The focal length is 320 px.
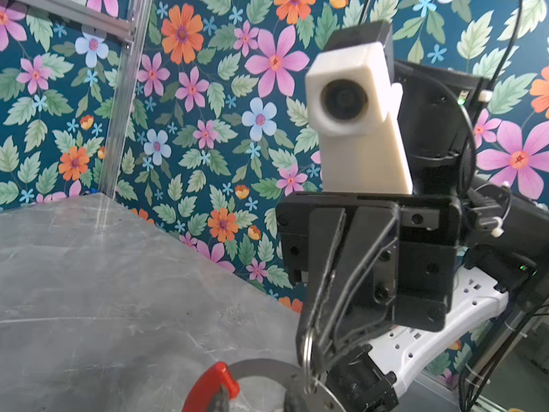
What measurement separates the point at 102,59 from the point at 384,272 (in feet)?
2.72

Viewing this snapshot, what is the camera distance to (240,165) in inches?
30.94

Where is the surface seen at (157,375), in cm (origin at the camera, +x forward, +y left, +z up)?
(45.5, 17.6, -23.7)

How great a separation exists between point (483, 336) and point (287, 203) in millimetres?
692

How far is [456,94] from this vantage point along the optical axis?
0.728ft

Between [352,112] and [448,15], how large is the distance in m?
0.58

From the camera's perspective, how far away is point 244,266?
0.83m

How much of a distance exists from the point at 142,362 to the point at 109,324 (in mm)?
88

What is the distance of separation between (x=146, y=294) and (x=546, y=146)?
760 millimetres

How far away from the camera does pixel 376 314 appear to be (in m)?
0.17

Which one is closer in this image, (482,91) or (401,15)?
(482,91)

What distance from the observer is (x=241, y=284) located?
747 mm

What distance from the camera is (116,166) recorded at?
89.2cm

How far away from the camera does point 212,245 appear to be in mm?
854

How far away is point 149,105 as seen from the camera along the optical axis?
0.83 m

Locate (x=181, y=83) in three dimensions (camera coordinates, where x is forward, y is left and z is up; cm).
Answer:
(79.4, 23.2, 28.0)

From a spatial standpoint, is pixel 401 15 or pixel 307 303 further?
pixel 401 15

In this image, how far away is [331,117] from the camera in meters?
0.17

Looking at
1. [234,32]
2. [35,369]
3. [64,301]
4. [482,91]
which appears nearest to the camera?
[482,91]

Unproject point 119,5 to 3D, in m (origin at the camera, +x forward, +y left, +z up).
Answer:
(0.747, 0.359, 0.431)

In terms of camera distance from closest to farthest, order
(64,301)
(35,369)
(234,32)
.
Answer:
(35,369) → (64,301) → (234,32)

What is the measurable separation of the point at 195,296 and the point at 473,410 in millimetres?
620

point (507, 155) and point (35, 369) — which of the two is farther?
point (507, 155)
